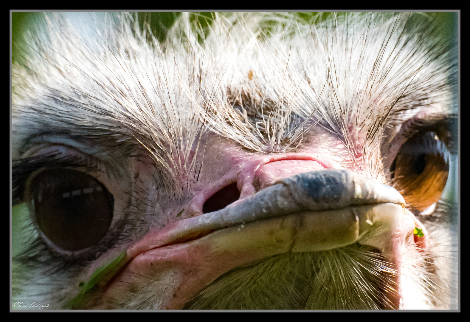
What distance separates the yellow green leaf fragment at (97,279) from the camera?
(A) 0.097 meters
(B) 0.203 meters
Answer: B
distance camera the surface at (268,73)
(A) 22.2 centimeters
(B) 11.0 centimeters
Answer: A
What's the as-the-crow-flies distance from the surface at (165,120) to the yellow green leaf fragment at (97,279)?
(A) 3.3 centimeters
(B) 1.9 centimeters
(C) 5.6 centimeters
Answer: C
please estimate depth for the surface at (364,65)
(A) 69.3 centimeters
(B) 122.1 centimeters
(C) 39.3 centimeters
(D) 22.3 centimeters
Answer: D
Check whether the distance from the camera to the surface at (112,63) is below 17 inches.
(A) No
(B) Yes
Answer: B
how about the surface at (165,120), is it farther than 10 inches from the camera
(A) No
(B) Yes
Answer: A
